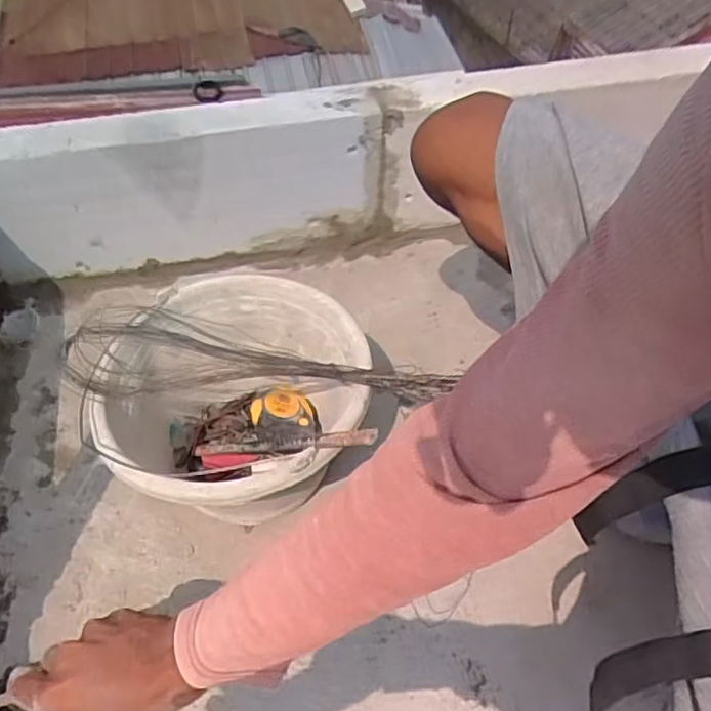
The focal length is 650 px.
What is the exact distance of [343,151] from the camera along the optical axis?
2.721 feet

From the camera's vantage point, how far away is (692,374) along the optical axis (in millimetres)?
261

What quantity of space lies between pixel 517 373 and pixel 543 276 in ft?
0.670

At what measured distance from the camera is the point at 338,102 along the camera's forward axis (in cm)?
81.5

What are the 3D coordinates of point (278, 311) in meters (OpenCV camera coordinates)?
(-0.082, -0.047, 0.684)

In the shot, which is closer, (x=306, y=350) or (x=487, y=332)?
(x=306, y=350)

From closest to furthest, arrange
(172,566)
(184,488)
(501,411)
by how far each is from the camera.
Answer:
(501,411)
(184,488)
(172,566)

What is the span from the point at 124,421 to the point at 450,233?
0.545m

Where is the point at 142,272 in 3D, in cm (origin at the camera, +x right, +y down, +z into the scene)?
(-29.7, -11.7, 89.1)

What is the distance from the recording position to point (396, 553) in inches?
14.70

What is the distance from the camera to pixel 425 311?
2.805ft

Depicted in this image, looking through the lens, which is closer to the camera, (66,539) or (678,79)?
(66,539)

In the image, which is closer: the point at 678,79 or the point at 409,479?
the point at 409,479

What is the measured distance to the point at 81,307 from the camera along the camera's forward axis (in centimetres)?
86.1

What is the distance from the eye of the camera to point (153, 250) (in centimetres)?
87.1

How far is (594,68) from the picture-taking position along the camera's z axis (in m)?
0.875

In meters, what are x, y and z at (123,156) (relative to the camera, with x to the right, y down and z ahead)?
(-0.274, -0.236, 0.752)

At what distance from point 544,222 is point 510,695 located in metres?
0.392

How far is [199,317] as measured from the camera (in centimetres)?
67.3

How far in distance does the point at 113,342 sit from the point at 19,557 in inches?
9.45

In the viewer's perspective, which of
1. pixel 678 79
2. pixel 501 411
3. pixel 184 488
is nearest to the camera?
pixel 501 411

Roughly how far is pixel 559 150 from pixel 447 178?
0.303ft

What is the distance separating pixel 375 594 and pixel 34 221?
65.7cm
